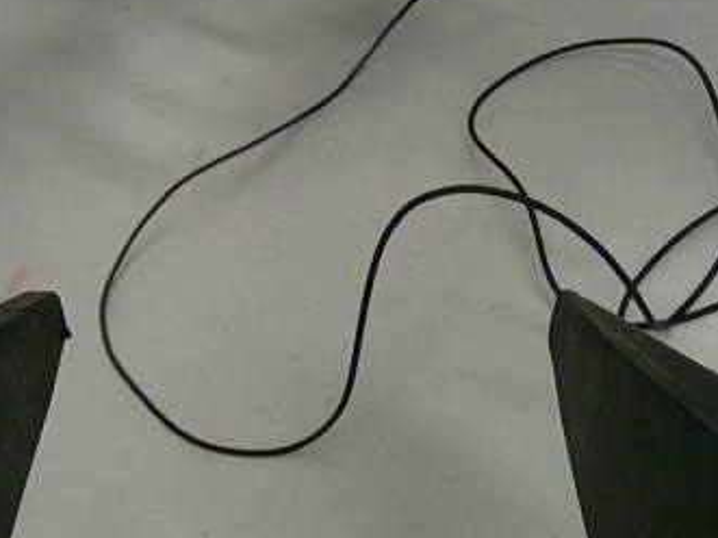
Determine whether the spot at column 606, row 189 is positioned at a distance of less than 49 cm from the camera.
yep

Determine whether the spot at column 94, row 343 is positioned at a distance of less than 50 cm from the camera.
yep

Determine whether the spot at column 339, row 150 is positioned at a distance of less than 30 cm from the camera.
nope

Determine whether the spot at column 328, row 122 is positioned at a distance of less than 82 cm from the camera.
yep

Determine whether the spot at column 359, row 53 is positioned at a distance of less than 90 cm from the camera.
yep

